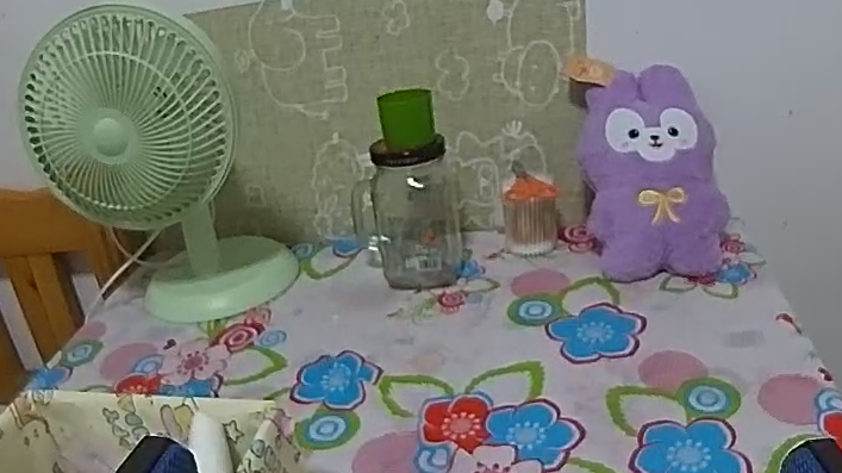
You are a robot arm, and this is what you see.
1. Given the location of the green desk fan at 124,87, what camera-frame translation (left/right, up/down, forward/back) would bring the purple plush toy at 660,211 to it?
Left 0.473 meters, up 0.104 meters, back 0.110 meters
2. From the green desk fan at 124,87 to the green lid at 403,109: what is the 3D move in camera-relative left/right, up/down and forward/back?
Right 0.233 meters, down 0.010 meters, forward 0.100 meters
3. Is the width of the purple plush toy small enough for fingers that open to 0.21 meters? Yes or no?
Yes
